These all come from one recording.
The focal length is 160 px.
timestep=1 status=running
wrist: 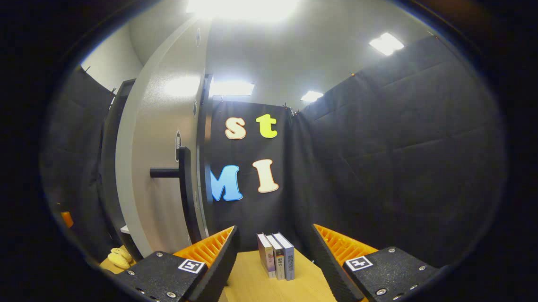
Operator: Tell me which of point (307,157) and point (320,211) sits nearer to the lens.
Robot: point (320,211)
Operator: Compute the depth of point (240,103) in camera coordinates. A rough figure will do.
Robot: 138 cm
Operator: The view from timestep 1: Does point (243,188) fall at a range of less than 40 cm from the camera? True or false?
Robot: false
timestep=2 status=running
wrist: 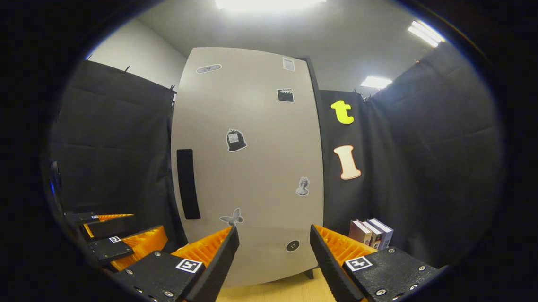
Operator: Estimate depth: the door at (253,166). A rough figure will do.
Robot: 29 cm
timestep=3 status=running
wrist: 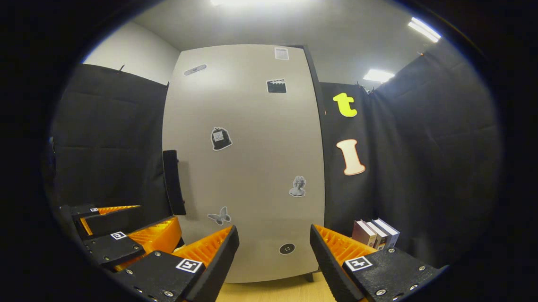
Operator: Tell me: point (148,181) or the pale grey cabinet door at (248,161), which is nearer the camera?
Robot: the pale grey cabinet door at (248,161)
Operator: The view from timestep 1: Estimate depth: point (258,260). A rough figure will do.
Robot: 58 cm
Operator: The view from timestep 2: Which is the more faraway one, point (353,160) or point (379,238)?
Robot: point (353,160)
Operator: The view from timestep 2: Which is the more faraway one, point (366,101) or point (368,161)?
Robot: point (366,101)
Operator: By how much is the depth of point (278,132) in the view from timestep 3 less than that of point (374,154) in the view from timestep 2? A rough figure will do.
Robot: 65 cm
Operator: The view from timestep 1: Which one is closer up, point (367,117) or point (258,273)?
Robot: point (258,273)
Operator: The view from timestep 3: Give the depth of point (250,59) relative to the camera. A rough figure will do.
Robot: 30 cm
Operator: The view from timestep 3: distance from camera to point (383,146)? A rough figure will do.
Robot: 86 cm
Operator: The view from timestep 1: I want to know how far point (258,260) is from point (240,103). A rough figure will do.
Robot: 141 cm
